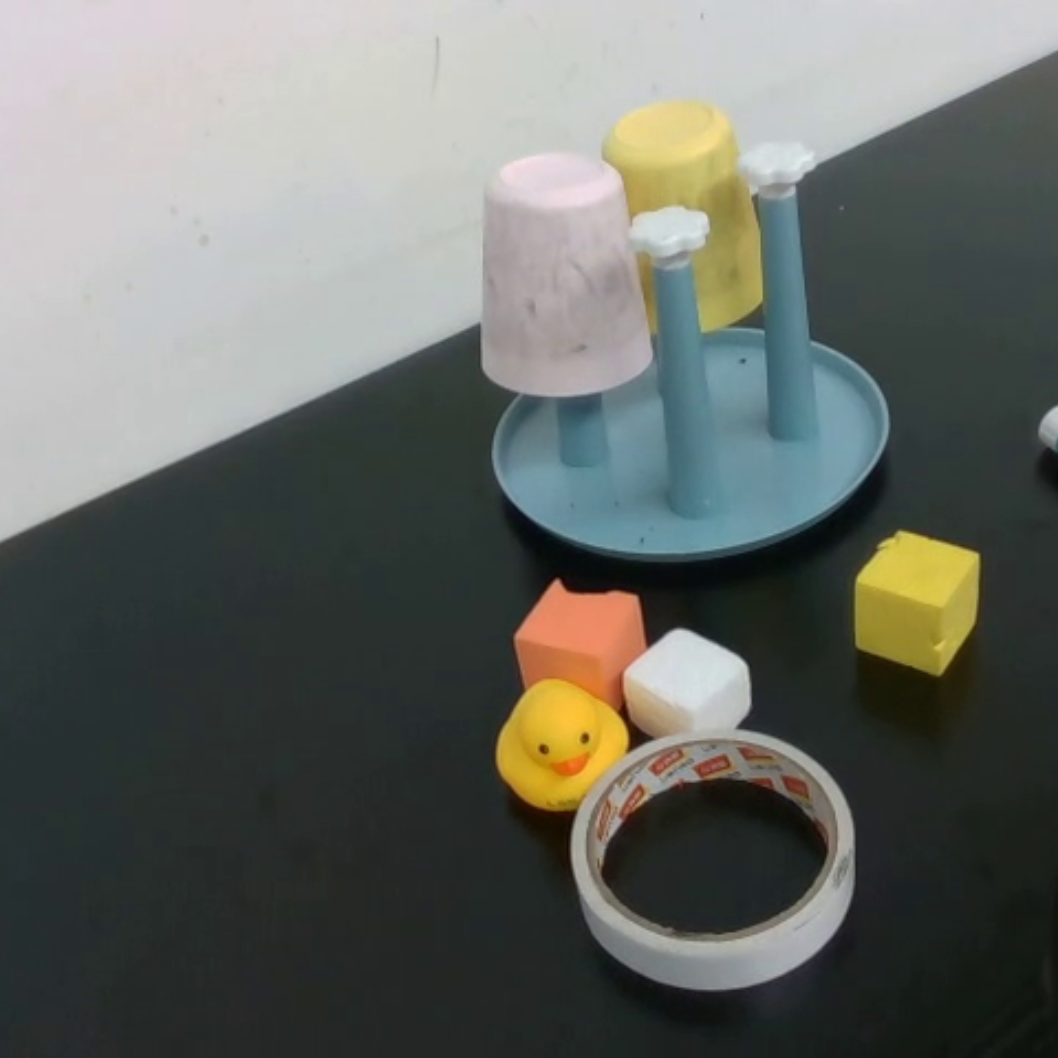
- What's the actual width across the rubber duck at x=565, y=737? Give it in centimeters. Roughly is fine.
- 4 cm
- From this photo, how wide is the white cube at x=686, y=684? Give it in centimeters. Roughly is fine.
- 5 cm
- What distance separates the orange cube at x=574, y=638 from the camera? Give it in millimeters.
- 499 mm
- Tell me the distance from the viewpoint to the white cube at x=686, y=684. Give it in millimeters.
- 484 mm
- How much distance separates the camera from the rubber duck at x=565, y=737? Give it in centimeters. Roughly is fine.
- 47 cm
